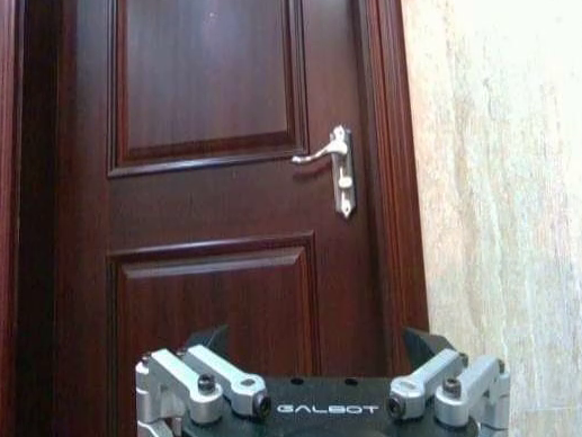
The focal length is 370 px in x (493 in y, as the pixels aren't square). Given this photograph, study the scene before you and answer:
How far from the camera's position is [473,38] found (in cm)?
68.7

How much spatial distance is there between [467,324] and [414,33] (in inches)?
16.51

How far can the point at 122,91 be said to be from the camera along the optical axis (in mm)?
842

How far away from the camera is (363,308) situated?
752 millimetres

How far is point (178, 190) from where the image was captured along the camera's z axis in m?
0.81

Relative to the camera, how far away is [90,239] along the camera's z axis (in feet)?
2.66

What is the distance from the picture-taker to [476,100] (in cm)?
67.5

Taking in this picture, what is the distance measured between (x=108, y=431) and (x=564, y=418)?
867 mm

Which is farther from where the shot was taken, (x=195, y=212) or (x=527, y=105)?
(x=195, y=212)

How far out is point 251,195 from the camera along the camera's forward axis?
0.80 m

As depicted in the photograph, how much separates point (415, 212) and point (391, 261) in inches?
3.13

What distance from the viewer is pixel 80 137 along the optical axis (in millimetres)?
836

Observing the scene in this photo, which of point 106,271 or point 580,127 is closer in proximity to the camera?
point 580,127

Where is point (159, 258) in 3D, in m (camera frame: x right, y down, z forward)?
(-0.286, 0.065, 0.797)

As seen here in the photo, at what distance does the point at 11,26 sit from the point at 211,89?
0.41 metres

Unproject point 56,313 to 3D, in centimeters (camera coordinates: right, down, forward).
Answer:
(-50.8, 15.5, 79.8)

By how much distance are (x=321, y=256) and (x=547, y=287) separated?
0.41 meters

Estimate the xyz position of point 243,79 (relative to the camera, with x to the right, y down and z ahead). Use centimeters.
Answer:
(-10.7, -23.5, 82.4)

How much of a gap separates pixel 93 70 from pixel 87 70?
0.053 feet

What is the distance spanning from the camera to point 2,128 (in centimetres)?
73.1
